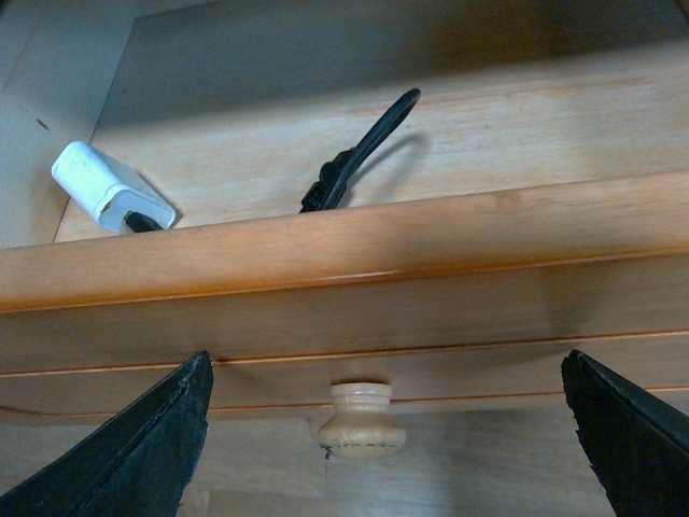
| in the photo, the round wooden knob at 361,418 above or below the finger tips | below |
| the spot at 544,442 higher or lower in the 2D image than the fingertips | lower |
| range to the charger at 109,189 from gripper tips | 16.2 cm |
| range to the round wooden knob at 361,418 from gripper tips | 2.3 cm |
